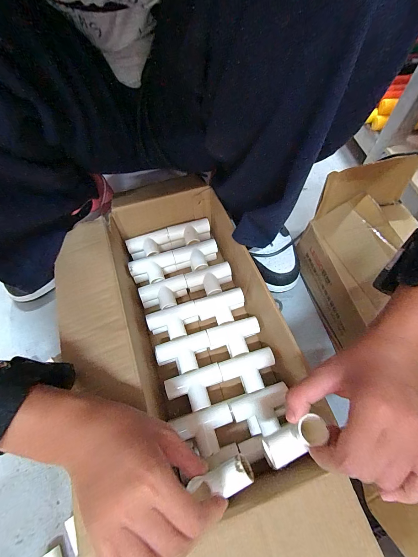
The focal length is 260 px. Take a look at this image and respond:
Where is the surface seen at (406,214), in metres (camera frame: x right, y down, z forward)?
(0.297, -0.097, 0.397)

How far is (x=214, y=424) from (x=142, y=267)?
0.24m

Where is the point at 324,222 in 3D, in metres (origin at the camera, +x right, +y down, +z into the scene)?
(0.167, -0.082, 0.383)

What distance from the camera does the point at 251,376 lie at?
335 millimetres

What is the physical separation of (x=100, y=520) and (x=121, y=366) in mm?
126

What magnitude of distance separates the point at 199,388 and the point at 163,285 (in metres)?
0.15

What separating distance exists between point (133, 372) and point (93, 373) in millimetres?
46

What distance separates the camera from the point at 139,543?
17.2 centimetres

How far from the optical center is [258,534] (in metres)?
0.21

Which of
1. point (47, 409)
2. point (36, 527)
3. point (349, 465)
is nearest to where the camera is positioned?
point (349, 465)

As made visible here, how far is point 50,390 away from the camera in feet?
0.67

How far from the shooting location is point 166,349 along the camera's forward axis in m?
0.35

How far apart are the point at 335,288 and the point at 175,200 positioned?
0.27 meters

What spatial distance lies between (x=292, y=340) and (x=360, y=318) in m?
0.10

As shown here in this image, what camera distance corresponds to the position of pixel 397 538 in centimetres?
21.4

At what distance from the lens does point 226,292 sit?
38.7 centimetres

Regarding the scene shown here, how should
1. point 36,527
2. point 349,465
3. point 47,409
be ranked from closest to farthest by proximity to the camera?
point 349,465, point 47,409, point 36,527

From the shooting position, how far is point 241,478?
0.23m

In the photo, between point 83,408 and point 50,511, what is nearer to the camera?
point 83,408

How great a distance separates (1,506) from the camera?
31.5cm

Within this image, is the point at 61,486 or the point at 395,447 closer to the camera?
the point at 395,447

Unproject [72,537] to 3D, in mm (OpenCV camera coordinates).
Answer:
(-152, 289, 295)
